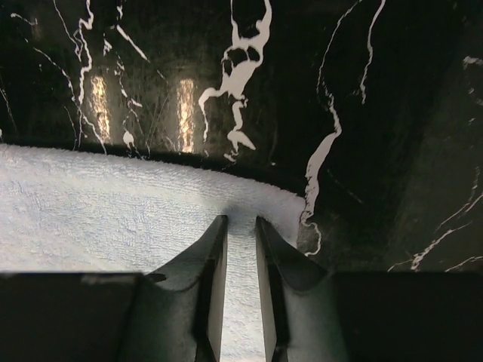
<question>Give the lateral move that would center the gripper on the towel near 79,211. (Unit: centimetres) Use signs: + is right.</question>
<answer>-9.4</answer>
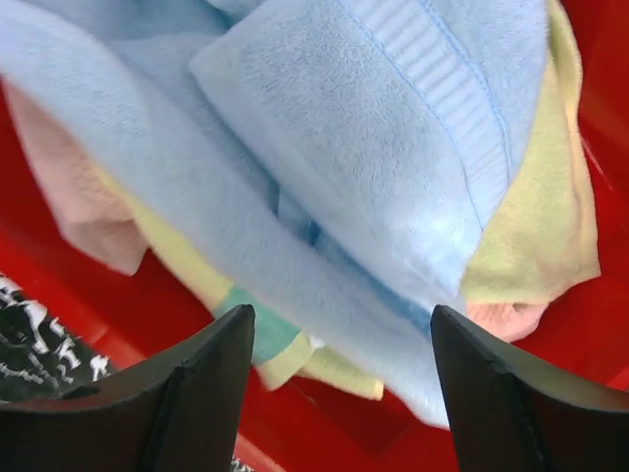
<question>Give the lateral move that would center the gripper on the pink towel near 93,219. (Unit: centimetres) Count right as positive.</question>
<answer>-11.7</answer>
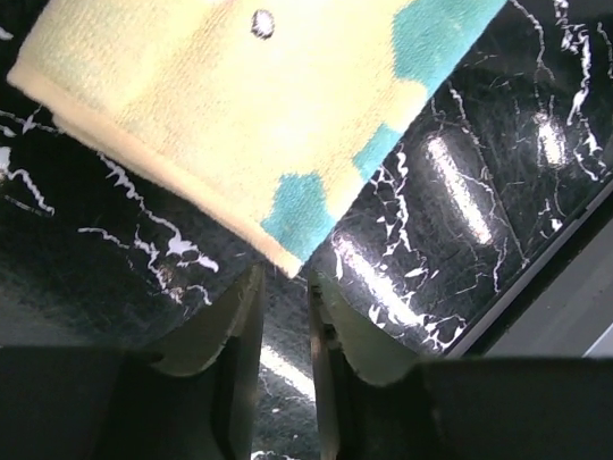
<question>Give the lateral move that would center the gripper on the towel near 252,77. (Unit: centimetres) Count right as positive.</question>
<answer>-1.1</answer>
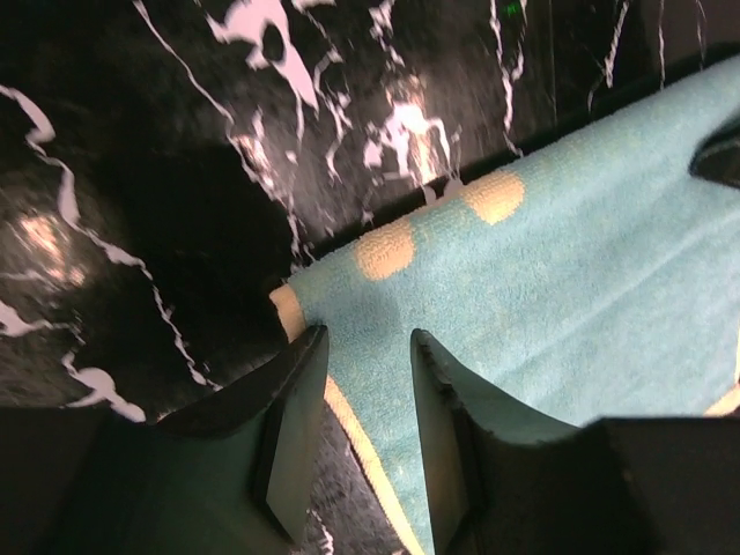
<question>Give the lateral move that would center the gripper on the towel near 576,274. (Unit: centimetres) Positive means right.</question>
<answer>+8.7</answer>
